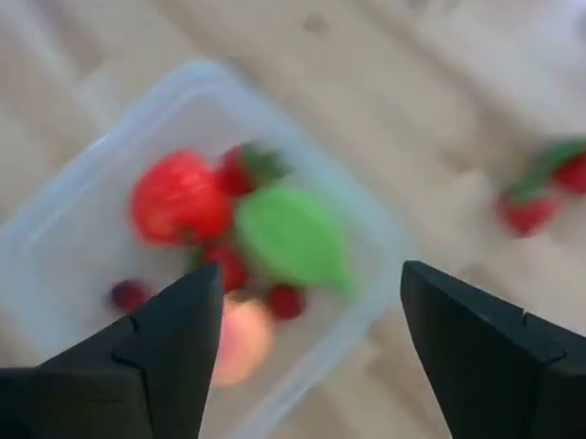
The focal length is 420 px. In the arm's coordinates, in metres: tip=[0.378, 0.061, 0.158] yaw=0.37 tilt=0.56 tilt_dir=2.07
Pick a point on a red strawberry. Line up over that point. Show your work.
Red strawberry: at (287, 296)
Spot straight below the gripper: (321, 285)
Offset right in the picture ≈ -0.020 m
Offset up in the picture ≈ -0.006 m
Picture right, in the arm's axes = (cos(yaw), sin(yaw)) = (cos(0.37), sin(0.37)) = (0.932, 0.362)
Picture up, in the arm's axes = (-sin(yaw), cos(yaw)) = (-0.362, 0.932)
Move = offset right × picture right + offset up × picture up = -0.020 × (0.932, 0.362) + (-0.006) × (-0.362, 0.932) = (-0.016, -0.013) m
Target = tip + move = (0.378, 0.061) + (-0.016, -0.013) = (0.362, 0.048) m
Length of the move = √((-0.016)² + (-0.013)²) = 0.021 m
Lined up before moving (within 0.02 m)? 0.021 ≥ 0.02, so no
